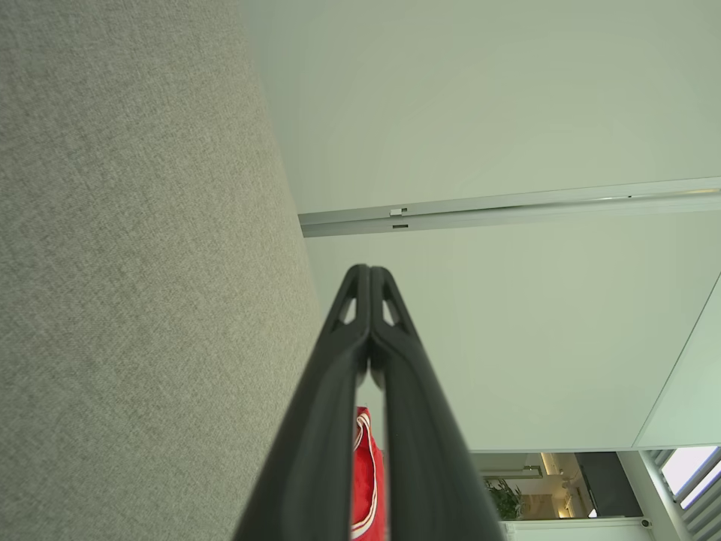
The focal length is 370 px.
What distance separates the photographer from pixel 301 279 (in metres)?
0.43

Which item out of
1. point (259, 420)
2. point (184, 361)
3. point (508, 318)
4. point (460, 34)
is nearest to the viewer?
point (184, 361)

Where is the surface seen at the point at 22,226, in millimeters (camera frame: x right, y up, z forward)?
(-123, 16, 127)

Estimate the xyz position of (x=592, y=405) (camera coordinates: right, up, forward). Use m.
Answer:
(0.671, -0.391, 1.070)

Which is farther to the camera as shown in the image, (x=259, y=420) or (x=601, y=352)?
(x=601, y=352)

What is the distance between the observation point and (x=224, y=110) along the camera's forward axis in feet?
0.90

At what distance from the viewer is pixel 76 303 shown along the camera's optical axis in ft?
0.49

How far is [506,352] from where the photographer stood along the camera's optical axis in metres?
0.95

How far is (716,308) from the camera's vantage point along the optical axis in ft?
2.78

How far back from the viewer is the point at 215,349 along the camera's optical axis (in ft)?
0.80

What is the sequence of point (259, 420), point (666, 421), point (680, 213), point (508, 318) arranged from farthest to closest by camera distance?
1. point (666, 421)
2. point (508, 318)
3. point (680, 213)
4. point (259, 420)

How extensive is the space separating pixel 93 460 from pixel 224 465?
0.349 ft

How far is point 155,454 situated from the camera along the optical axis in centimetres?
19.0

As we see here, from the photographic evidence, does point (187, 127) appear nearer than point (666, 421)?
Yes

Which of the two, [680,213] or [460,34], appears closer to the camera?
[460,34]

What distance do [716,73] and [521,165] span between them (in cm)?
35.4

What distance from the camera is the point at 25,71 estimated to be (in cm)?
12.7

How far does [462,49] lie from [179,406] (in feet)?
2.00

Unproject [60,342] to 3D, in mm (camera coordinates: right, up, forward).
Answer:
(-120, -29, 142)

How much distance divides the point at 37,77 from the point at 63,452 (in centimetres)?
14.8

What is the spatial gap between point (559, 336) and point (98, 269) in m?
0.98

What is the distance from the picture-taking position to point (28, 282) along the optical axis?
0.13 meters

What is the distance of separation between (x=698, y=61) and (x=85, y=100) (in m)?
0.85
